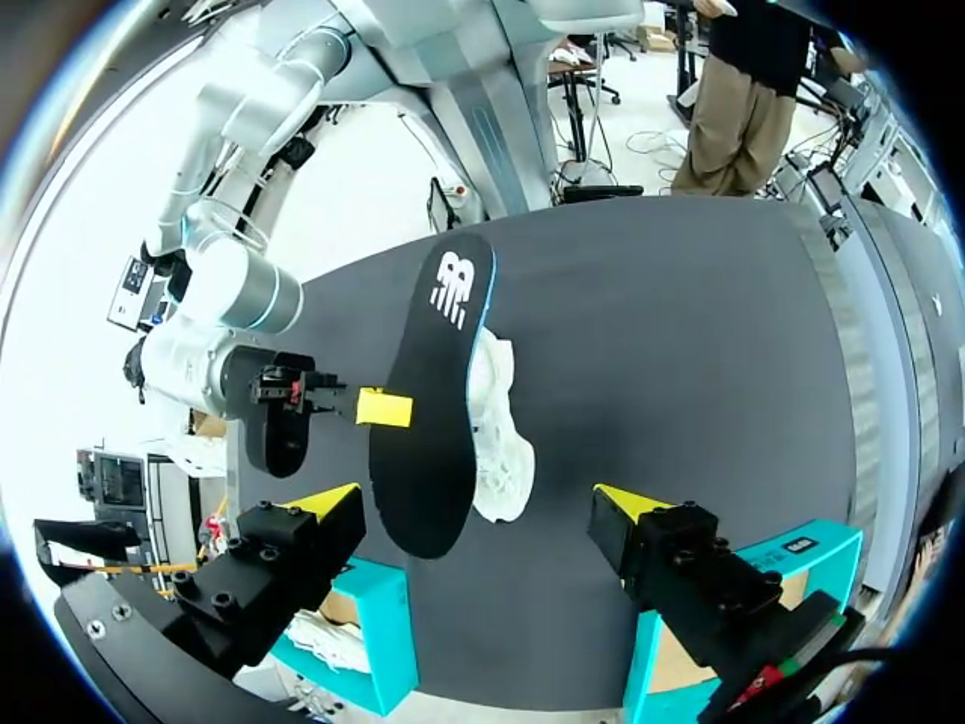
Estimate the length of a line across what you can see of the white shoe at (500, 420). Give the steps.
True size ≈ 26.3 cm
Opposite edges: (497, 337), (505, 521)
Size in pixels = √((505 − 497)² + (521 − 337)²) = 184 px
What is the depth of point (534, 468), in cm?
46.0
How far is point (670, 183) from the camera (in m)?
1.256
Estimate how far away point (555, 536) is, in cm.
42.4
